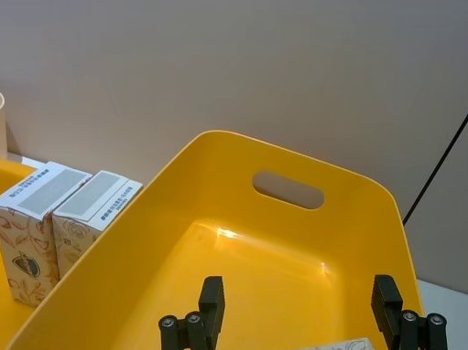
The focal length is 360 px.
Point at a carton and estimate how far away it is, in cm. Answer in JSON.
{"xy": [22, 210], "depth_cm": 22.6}
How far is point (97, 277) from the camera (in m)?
0.21
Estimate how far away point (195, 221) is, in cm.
40.7
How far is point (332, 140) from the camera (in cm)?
37.2
